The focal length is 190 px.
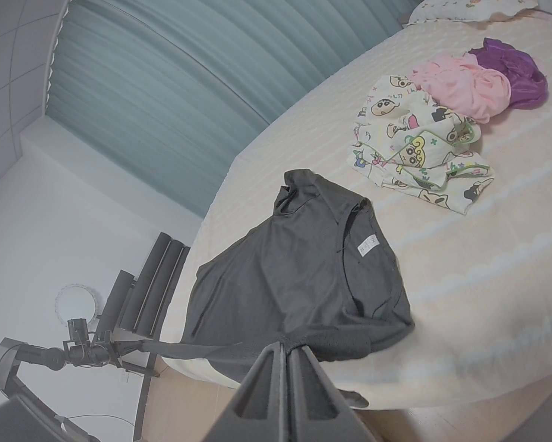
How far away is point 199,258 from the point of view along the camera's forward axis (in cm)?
78.5

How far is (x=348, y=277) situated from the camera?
9.73 inches

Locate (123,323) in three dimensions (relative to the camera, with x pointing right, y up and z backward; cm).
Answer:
(-154.3, -97.6, -145.4)

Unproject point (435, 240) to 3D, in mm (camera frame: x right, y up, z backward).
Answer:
(190, -19, -188)

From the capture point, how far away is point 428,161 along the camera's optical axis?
0.20m

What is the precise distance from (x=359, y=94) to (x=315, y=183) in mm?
442

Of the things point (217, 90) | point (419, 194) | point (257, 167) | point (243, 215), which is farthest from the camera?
point (217, 90)

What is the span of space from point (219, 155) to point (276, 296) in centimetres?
194.9

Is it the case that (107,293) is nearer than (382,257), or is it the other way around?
(382,257)

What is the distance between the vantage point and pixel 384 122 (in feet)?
0.93

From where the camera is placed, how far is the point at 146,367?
1556 millimetres

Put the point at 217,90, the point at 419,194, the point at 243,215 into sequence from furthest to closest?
the point at 217,90 > the point at 243,215 > the point at 419,194

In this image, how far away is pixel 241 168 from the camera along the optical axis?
3.800ft

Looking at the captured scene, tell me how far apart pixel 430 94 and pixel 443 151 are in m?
0.11

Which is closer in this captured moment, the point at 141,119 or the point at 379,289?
the point at 379,289

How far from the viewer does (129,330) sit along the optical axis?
1460 millimetres

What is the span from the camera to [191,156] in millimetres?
2007

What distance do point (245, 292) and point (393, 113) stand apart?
0.44 metres

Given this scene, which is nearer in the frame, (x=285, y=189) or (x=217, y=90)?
(x=285, y=189)

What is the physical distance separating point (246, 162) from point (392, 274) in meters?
1.09

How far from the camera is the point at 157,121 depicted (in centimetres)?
170.0

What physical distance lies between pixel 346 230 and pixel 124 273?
89.81 inches

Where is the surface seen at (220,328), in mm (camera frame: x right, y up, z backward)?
(-129, -240, -385)
